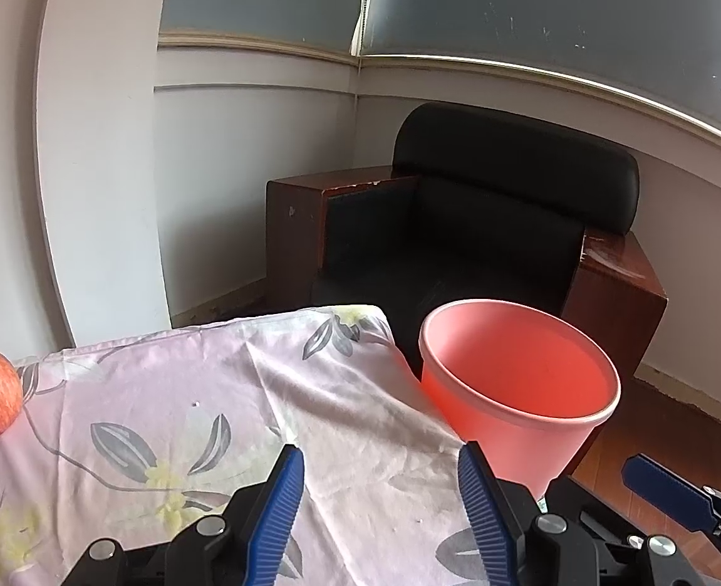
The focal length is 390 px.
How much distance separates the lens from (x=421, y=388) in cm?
34.9

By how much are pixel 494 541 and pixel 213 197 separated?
1295mm

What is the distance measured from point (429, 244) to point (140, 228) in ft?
2.67

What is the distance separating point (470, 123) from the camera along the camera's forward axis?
115.3 centimetres

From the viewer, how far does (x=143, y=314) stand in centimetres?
86.2

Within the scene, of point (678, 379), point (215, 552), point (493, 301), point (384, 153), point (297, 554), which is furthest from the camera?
point (384, 153)

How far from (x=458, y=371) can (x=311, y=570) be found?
1.100ft

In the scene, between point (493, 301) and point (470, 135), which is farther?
point (470, 135)

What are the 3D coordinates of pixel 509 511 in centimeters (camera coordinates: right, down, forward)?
(3.5, 5.0, 7.4)

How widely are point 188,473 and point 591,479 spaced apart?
3.157ft

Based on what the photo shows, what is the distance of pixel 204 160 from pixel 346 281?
25.85 inches

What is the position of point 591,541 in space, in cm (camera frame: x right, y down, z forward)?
(4.9, 5.1, 5.8)

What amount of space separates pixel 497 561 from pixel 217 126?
1.28 meters

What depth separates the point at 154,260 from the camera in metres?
0.85

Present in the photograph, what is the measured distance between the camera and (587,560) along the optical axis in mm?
52

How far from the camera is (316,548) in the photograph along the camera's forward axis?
20.7cm

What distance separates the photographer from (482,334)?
1.543 feet

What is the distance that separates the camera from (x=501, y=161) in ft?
3.60

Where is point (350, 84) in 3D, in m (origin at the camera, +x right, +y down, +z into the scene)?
(-0.052, -0.879, 1.451)

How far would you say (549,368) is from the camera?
448 mm

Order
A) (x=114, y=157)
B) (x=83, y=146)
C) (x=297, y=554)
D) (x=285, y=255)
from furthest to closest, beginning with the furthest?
(x=285, y=255)
(x=114, y=157)
(x=83, y=146)
(x=297, y=554)

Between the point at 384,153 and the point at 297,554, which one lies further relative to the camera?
the point at 384,153
